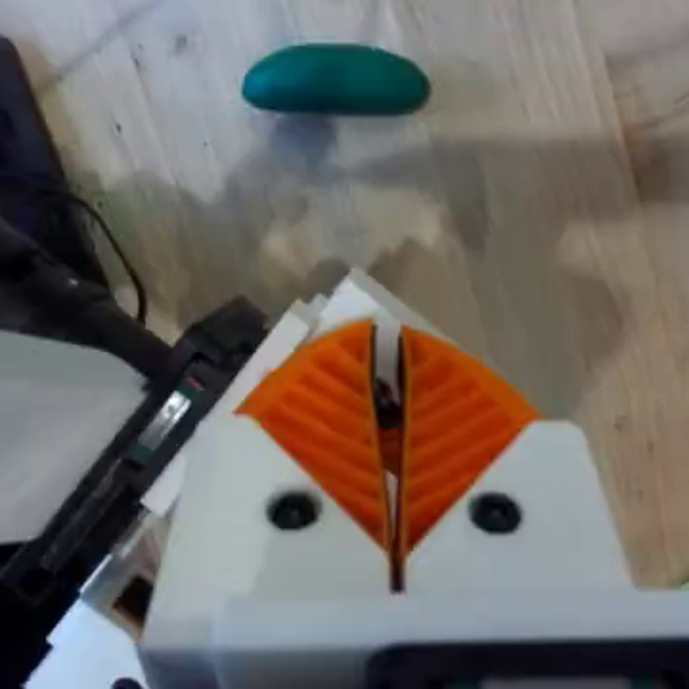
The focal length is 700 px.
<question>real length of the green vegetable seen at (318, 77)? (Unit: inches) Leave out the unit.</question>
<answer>3.5</answer>
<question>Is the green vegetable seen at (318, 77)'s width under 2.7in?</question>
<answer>Yes</answer>
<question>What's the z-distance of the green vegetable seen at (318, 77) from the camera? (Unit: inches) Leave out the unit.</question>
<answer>13.1</answer>
